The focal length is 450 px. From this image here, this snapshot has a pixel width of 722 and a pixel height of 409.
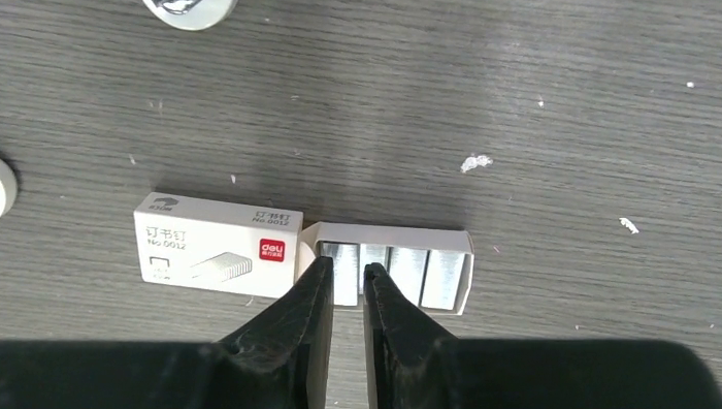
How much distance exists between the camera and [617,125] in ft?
0.47

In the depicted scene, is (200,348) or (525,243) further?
(525,243)

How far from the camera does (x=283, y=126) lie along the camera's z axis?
0.15m

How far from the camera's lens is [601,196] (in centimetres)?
15.7

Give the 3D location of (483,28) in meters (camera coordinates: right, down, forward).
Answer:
(0.035, -0.051, 0.131)

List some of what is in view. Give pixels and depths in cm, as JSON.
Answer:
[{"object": "staple strip", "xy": [348, 262], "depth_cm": 15.7}]

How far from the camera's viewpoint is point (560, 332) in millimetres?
189

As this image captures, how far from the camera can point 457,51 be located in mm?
134

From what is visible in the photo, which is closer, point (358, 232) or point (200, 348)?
point (200, 348)

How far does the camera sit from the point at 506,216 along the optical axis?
0.16 meters

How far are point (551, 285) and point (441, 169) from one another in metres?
0.07

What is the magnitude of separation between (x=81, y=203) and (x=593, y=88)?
0.18 meters

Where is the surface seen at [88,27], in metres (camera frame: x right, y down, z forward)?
(-0.080, -0.052, 0.131)

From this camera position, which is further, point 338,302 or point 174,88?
point 338,302

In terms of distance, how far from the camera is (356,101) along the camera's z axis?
14.1cm

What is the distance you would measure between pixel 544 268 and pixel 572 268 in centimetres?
1.1

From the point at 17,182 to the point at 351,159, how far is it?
0.12 m

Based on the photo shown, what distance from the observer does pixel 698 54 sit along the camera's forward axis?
134 millimetres
